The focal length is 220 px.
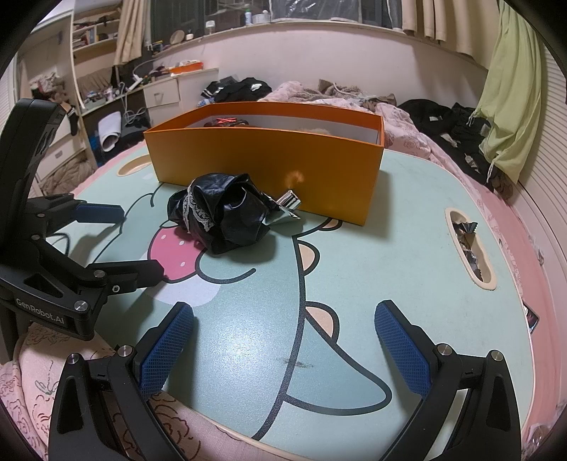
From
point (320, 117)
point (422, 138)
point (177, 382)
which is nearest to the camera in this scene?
point (177, 382)

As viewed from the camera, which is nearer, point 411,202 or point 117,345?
point 117,345

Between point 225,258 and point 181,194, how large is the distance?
0.066 meters

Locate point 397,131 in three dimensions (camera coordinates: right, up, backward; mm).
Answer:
(330, 315, -515)

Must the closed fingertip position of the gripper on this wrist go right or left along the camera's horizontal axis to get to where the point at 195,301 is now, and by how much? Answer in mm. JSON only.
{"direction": "left", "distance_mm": 56}

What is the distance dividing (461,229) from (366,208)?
121 mm

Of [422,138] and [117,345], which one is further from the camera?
[422,138]

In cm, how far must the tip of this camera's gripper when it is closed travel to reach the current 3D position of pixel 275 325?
2.0

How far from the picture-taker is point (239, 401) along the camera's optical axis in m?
0.083

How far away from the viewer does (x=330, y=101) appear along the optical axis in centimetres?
53.5

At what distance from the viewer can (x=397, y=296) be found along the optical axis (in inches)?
4.85

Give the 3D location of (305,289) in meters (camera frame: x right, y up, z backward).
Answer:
(0.013, -0.030, -0.130)

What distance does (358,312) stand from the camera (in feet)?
0.384

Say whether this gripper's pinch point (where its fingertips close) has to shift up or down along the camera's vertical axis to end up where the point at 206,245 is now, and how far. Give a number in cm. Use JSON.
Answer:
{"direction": "up", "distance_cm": 3.3}

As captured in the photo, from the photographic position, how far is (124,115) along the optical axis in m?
1.208

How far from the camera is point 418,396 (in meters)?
0.076

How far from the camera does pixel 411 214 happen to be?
0.597 ft

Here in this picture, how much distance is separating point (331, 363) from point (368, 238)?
99 mm

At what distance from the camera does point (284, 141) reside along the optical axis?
5.74 inches

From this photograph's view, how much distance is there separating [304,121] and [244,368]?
0.868ft

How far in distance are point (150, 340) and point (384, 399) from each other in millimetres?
113

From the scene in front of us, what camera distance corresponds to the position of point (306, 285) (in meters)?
0.132

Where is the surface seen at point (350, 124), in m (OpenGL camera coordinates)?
(0.080, 0.138, -0.226)

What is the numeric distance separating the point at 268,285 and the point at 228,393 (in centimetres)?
6.9

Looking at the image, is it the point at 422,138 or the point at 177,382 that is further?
the point at 422,138

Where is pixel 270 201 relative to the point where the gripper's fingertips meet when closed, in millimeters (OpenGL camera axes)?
(-11, 63, -20)

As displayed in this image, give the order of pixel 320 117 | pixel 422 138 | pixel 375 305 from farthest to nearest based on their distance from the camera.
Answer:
pixel 422 138 > pixel 320 117 > pixel 375 305
